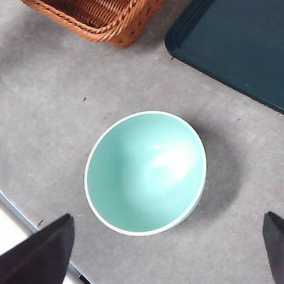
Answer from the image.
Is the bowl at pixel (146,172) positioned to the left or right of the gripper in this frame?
left

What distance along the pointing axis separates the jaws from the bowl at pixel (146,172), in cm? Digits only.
23.6

